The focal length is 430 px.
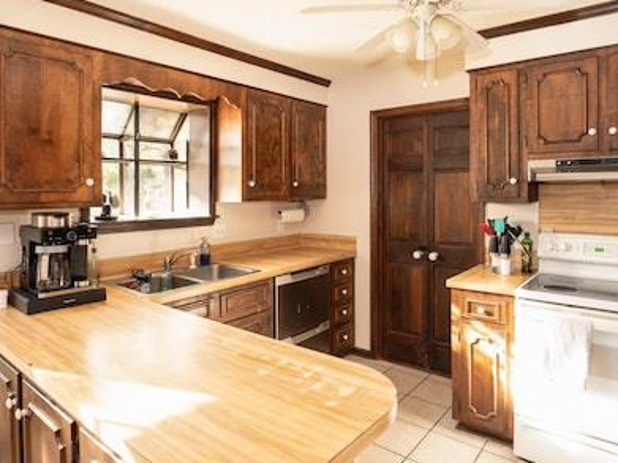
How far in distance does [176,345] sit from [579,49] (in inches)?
103

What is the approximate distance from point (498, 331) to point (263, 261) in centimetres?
173

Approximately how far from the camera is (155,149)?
3155 millimetres

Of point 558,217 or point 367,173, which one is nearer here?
point 558,217

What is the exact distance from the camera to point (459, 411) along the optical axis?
2.65 m

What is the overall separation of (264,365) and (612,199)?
233 centimetres

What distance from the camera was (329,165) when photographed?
155 inches

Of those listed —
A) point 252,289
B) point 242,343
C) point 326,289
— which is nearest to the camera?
point 242,343

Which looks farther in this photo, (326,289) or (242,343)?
(326,289)

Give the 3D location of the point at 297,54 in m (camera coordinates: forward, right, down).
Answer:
(3.07, -0.08, -1.33)

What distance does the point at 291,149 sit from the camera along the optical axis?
11.6ft

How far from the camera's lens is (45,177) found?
85.2 inches

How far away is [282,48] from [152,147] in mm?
1190

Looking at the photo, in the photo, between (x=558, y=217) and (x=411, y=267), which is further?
(x=411, y=267)

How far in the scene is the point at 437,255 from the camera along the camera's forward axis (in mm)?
3372

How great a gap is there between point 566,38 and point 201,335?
254cm

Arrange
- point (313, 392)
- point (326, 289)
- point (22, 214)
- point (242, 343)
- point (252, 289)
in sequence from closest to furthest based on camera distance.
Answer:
point (313, 392) → point (242, 343) → point (22, 214) → point (252, 289) → point (326, 289)

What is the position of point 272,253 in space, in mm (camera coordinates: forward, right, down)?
(3743, -306, 176)

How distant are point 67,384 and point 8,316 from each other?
942mm

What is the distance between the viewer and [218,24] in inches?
99.5

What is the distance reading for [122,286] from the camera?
2625 mm

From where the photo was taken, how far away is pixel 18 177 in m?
2.08

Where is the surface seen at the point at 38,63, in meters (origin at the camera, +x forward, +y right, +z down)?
(2.09, -1.32, -0.83)
